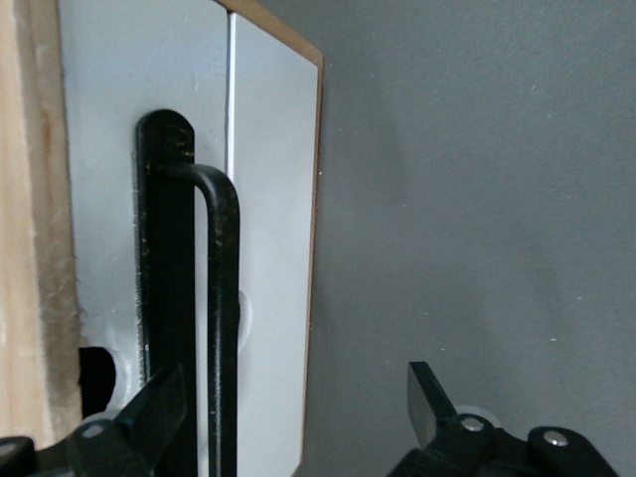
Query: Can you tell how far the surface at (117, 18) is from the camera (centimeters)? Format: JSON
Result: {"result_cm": 13}
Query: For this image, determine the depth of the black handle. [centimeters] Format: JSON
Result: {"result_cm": 15}
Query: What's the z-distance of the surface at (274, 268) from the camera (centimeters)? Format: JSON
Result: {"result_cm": 26}
